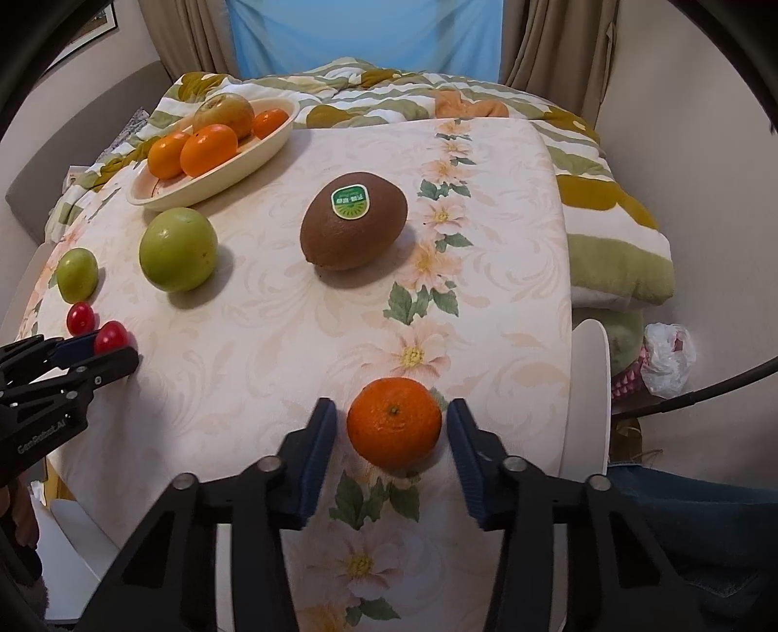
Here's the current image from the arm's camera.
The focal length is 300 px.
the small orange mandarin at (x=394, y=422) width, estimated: 3.5 centimeters
